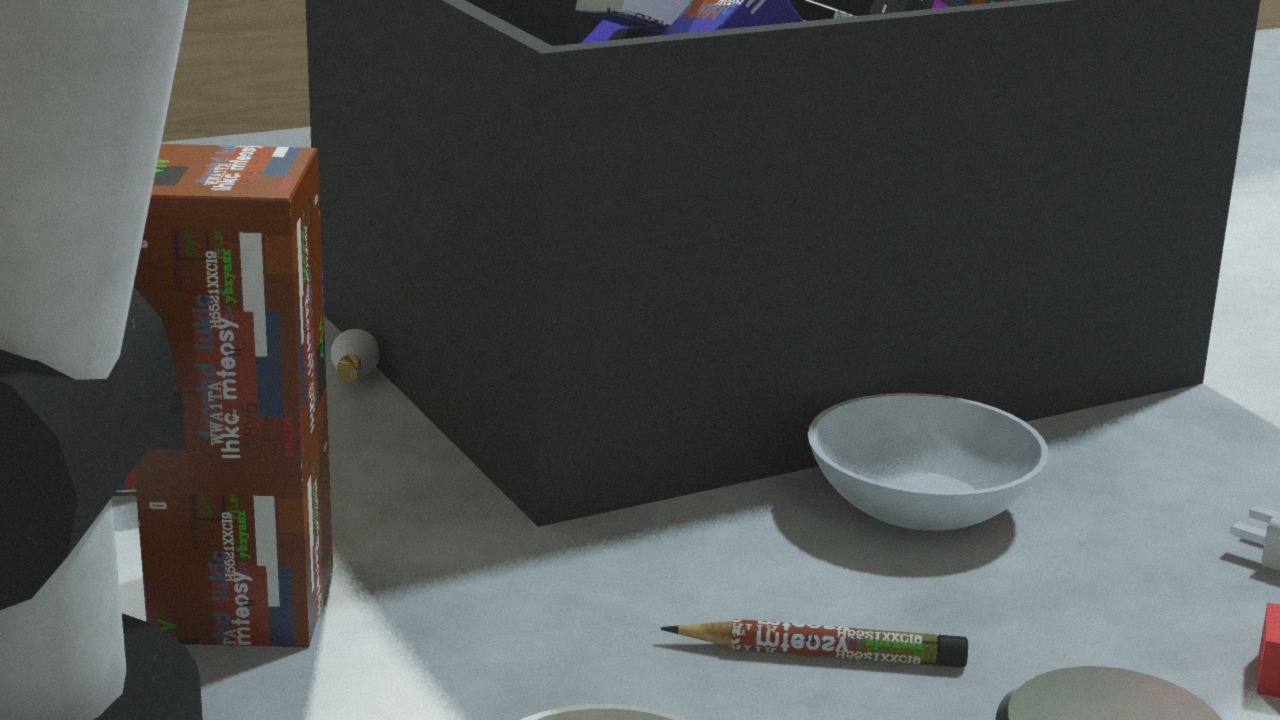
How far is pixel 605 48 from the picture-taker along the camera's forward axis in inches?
32.75

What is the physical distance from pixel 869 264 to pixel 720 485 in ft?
0.42

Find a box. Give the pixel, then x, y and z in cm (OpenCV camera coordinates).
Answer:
(237, 398), at (-15.4, 1.5, 75.8)

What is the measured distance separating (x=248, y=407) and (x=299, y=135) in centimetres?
73.9

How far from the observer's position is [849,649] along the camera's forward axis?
0.80 meters

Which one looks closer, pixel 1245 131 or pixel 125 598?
pixel 125 598

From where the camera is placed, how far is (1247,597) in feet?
2.83

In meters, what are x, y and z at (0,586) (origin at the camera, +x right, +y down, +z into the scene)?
(-0.203, 0.072, 0.630)

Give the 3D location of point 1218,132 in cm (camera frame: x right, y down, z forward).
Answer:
(29.7, -11.7, 101.8)

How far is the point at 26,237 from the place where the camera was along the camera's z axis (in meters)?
0.60

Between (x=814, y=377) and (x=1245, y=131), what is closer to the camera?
(x=814, y=377)

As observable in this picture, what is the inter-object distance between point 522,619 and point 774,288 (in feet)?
0.66

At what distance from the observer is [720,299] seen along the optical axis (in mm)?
906

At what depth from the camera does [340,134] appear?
1061mm

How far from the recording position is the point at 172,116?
1.44 metres

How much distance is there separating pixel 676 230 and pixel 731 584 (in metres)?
0.16

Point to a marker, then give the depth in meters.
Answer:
[831, 641], 0.799 meters

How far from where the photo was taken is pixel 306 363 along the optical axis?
77.5 centimetres

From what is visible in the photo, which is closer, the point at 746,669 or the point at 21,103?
the point at 21,103
